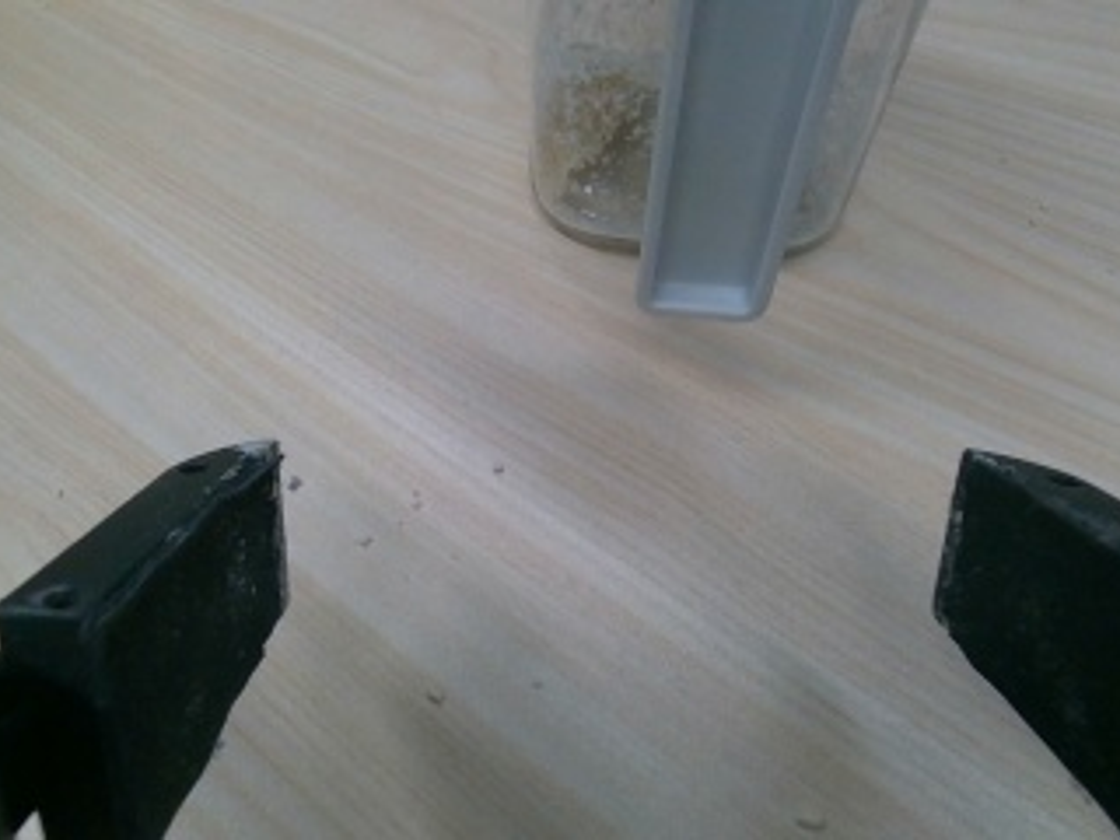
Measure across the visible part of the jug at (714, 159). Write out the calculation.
Real size: about 6.8 cm
Edges: (533, 159), (862, 159)
Apparent size = 862 - 533 = 329 px
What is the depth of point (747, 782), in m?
0.111
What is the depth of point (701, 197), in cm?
11.7
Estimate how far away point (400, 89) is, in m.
0.212
